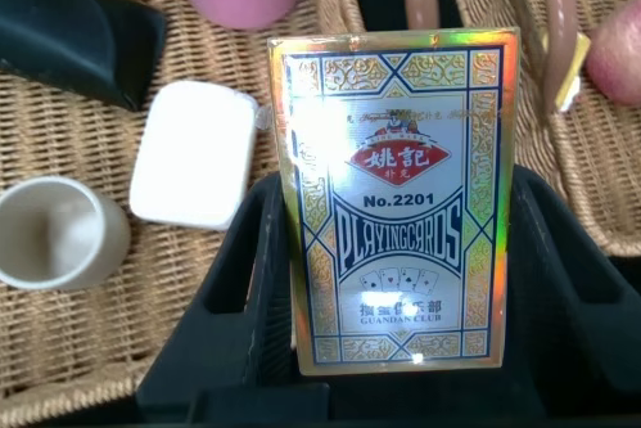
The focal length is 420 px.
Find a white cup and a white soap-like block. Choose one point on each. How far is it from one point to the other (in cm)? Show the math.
White cup: pixel (41, 233), depth: about 22.9 cm
White soap-like block: pixel (193, 154), depth: about 23.1 cm
Difference in the image plane: about 9.5 cm
Depth difference = 23.1 - 22.9 = 0.2 cm
Distance = sqrt(difference in the image plane^2 + depth difference^2) = sqrt(9.5^2 + 0.2^2) = 9.5 cm
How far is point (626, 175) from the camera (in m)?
0.308
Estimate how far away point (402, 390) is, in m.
0.251
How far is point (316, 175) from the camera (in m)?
0.102
